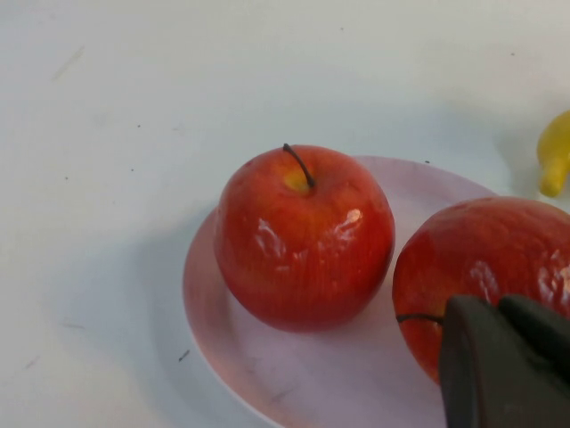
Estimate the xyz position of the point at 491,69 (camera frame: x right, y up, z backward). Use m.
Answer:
(0.172, 0.129, -0.448)

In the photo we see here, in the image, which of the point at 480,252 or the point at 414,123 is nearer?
the point at 480,252

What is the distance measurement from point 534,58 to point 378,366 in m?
0.351

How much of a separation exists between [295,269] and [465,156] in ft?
0.652

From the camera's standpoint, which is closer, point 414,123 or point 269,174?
point 269,174

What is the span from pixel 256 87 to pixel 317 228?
23.7cm

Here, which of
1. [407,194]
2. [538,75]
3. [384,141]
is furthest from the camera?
[538,75]

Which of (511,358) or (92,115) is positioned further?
(92,115)

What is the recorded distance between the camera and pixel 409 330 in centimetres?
20.8

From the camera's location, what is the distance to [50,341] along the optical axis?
0.805 feet

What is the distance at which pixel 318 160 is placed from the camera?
234 millimetres

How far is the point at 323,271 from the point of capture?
0.209 m

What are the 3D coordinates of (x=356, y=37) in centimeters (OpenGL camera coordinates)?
(6.7, 17.0, -48.7)

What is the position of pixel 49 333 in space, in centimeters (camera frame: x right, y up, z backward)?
(-10.6, -4.9, -24.8)

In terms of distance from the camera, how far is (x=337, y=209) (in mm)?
212

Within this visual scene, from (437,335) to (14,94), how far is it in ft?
1.162

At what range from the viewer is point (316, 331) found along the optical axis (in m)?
0.233

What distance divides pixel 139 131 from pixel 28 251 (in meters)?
0.119

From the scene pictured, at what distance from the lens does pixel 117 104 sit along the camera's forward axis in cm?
39.3

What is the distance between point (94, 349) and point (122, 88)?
0.234m

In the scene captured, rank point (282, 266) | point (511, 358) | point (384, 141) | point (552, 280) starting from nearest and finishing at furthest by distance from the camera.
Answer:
point (511, 358) → point (552, 280) → point (282, 266) → point (384, 141)

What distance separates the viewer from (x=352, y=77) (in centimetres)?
43.2

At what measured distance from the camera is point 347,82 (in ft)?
1.397
